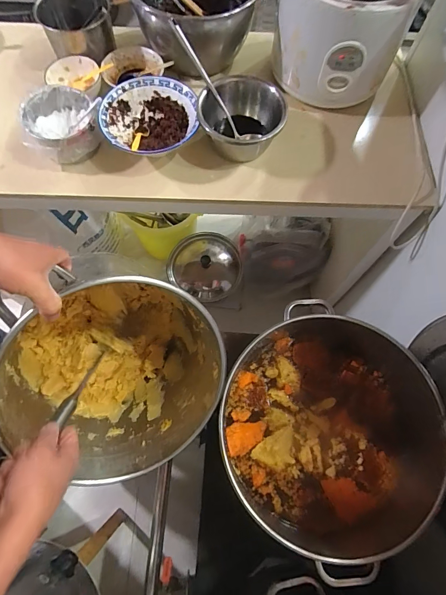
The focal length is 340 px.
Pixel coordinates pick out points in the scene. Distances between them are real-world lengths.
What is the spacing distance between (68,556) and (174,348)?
48.9 centimetres

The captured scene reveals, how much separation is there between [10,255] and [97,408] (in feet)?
1.277

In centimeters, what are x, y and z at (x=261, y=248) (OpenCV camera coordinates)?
(13.0, -16.5, 113.6)

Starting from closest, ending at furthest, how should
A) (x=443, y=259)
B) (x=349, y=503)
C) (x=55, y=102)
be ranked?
(x=349, y=503)
(x=55, y=102)
(x=443, y=259)

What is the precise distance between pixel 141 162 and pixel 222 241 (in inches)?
25.53

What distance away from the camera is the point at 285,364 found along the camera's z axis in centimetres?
67.0

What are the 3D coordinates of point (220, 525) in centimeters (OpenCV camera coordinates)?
(-0.6, 56.0, 82.9)

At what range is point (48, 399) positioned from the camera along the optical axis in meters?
0.580

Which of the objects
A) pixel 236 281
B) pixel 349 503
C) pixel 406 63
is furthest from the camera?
pixel 236 281

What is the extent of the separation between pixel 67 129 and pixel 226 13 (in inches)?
15.01

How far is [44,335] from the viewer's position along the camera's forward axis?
630 millimetres

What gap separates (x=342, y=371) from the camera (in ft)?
2.195

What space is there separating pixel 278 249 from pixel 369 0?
645 millimetres

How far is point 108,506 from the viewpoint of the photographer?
1.131 meters

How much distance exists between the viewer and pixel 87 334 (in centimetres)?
63.4

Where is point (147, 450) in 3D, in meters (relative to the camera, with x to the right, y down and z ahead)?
(-0.120, 0.244, 0.537)

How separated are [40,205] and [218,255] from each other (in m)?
0.731

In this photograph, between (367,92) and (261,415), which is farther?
(367,92)

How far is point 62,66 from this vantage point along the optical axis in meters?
0.720

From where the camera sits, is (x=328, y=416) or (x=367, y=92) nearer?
(x=328, y=416)

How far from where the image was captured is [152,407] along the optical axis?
621 millimetres

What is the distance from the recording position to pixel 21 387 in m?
0.528

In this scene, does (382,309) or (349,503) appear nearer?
(349,503)
